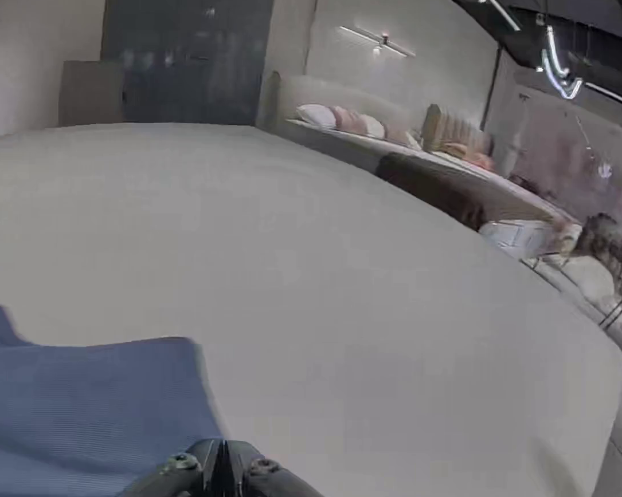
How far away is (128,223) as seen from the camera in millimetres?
299

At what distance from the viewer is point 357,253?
359 mm

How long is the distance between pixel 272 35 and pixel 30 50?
207.4 centimetres

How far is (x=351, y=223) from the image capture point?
0.451 metres

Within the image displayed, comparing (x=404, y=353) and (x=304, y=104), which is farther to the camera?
(x=304, y=104)

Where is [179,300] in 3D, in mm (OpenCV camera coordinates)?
(-89, 35, 208)

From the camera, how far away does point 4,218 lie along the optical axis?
0.252 m

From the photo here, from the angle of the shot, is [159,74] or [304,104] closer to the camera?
[159,74]

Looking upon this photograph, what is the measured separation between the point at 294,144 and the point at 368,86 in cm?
297.3

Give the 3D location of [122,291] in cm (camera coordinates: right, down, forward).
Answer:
(-13.0, 2.7, 19.9)

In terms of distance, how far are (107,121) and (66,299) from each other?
1834 millimetres

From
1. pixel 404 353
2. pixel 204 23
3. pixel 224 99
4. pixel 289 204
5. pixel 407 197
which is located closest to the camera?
pixel 404 353

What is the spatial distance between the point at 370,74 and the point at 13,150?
366.6 centimetres

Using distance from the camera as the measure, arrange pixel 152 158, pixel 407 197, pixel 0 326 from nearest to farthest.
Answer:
pixel 0 326 < pixel 152 158 < pixel 407 197

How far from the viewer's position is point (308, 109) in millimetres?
2858

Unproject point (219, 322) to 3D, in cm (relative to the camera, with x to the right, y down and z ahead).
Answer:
(-5.9, 4.7, 20.0)

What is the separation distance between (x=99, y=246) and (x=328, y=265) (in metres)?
0.212

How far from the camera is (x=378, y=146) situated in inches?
83.76

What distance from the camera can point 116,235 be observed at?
10.64 inches

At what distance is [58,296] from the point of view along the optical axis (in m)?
0.174

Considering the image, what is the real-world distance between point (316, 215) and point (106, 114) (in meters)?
1.720

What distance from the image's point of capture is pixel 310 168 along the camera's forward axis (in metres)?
0.738

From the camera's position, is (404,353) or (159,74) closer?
(404,353)
